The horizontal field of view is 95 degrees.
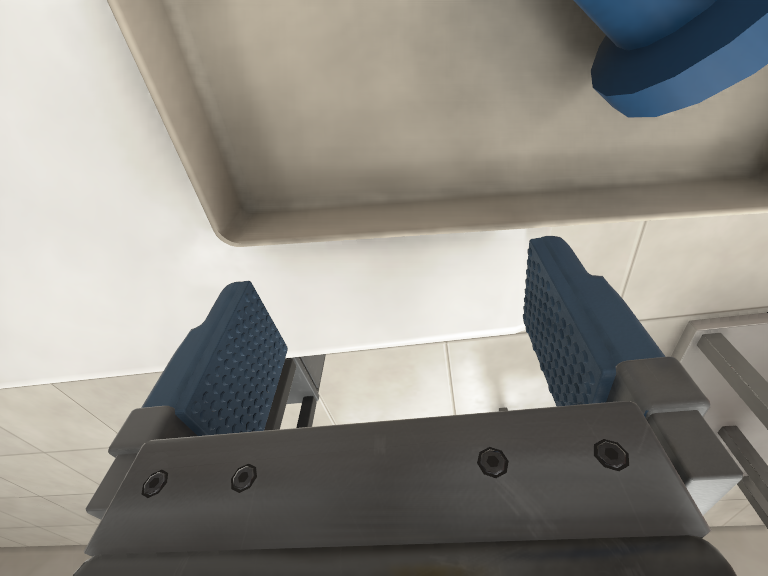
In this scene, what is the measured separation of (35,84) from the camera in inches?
5.25

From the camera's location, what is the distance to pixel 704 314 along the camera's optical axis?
4.063 feet

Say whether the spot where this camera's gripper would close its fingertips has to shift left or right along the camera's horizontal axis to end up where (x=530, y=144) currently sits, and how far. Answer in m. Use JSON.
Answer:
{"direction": "right", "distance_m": 0.055}

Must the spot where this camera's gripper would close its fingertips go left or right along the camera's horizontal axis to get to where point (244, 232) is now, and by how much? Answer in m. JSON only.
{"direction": "left", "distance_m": 0.060}

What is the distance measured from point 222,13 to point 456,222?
105 millimetres

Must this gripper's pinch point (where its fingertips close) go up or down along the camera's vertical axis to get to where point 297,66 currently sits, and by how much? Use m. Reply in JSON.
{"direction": "up", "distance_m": 0.083}

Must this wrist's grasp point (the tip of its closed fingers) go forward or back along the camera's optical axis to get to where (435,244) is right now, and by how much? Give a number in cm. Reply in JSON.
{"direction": "forward", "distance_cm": 4.3}

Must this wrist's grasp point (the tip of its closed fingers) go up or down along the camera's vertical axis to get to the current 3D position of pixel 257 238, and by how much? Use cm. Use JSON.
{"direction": "up", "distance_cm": 2.4}

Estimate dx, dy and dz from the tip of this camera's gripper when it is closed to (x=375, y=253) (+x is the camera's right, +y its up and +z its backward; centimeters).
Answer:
(-0.7, 2.2, -4.7)

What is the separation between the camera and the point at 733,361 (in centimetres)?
113.3

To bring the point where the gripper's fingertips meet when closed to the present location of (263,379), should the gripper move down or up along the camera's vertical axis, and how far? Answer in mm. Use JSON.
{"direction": "down", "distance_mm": 27}

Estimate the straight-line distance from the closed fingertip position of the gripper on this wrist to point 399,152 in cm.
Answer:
6.1

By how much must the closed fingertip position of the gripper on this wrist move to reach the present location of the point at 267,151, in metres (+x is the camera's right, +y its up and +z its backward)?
(-0.050, 0.060, -0.013)

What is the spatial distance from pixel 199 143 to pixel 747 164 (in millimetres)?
212

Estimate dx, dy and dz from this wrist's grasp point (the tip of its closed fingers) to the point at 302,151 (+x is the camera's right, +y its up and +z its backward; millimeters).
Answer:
(-36, 60, -13)

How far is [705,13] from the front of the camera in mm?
77

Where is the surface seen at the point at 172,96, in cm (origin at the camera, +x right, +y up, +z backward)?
(-6.8, 6.1, -11.4)

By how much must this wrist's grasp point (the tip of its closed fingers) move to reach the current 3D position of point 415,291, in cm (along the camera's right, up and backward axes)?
(1.4, 0.3, -6.3)

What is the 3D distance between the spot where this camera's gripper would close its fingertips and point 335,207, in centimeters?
5.3

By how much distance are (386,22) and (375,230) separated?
6.8 centimetres
